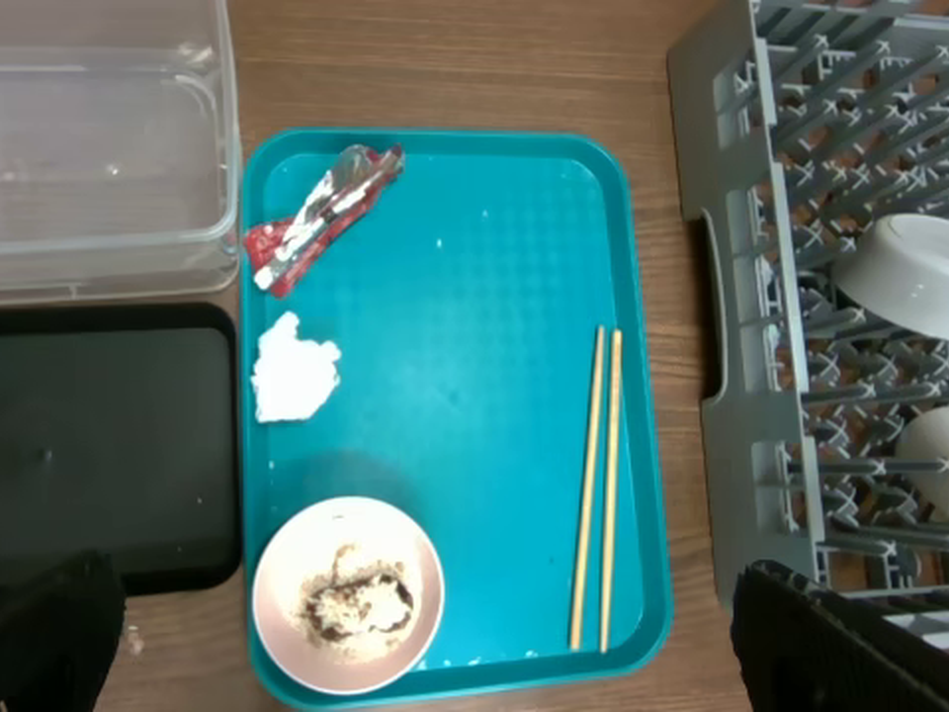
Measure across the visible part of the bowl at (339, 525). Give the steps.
Real size ~ 12.2 cm
Opposite edges: (252, 595), (443, 595)
Size in the image = 443 - 252 = 191 px
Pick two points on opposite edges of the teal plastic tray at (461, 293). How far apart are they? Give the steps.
Real size ~ 30.5 cm
Opposite edges: (242, 422), (650, 401)
Size in the image = sqrt((650 - 242)**2 + (422 - 401)**2) = 409 px
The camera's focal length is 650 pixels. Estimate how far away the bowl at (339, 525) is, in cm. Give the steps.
Distance from the camera = focal length * real size / size in the image = 650 * 12.2 / 191 = 41.5 cm
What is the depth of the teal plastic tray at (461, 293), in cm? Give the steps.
Distance from the camera = focal length * real size / size in the image = 650 * 30.5 / 409 = 48.5 cm
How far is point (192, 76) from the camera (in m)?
0.486
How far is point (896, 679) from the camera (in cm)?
6.4
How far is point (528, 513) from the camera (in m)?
0.479
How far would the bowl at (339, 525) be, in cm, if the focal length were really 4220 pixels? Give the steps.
Distance from the camera = focal length * real size / size in the image = 4220 * 12.2 / 191 = 269.5 cm
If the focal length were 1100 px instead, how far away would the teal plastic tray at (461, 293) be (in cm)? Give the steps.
Distance from the camera = focal length * real size / size in the image = 1100 * 30.5 / 409 = 82.0 cm
